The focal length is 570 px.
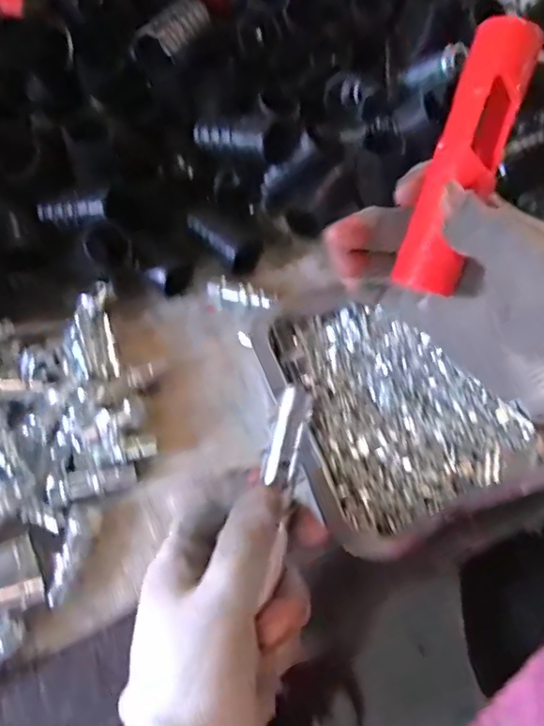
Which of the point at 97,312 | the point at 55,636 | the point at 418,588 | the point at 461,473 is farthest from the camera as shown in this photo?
the point at 418,588

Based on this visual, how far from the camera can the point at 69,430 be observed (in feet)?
1.16

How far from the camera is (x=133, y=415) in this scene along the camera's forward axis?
1.239 ft

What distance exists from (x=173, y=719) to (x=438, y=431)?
0.23m

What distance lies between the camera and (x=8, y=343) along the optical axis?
0.41m

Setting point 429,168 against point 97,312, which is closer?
point 429,168

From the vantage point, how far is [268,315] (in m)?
0.39

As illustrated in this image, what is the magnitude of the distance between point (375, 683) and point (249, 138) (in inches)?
30.01

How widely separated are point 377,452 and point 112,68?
0.37 m

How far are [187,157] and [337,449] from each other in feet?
0.92

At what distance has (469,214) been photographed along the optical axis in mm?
236

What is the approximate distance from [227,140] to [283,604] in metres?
0.34

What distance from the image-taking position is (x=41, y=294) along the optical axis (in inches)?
17.42

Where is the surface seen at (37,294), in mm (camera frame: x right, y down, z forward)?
(-182, -54, 443)

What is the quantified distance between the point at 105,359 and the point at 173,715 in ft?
0.80

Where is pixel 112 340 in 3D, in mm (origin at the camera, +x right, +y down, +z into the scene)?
(-116, -17, 413)

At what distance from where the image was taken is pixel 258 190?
47.2 centimetres

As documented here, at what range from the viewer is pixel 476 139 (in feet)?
0.83

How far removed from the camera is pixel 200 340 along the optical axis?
425 mm

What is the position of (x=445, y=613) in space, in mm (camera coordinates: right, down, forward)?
(263, 380, 863)

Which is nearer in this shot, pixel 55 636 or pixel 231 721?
pixel 231 721

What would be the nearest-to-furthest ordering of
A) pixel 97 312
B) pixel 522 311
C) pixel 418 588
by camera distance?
1. pixel 522 311
2. pixel 97 312
3. pixel 418 588

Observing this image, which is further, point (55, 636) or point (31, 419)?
point (31, 419)
